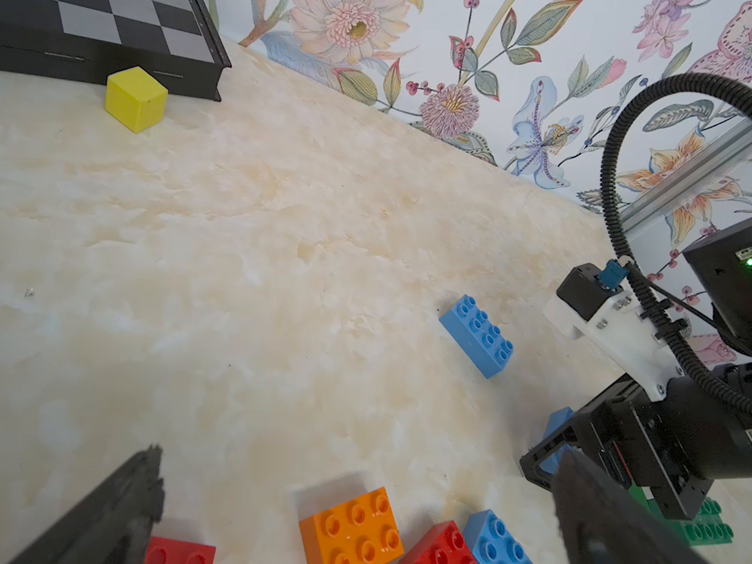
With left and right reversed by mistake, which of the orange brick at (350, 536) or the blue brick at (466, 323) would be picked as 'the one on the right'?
The orange brick.

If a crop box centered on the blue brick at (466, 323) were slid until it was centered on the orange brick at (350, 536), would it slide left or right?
Left.

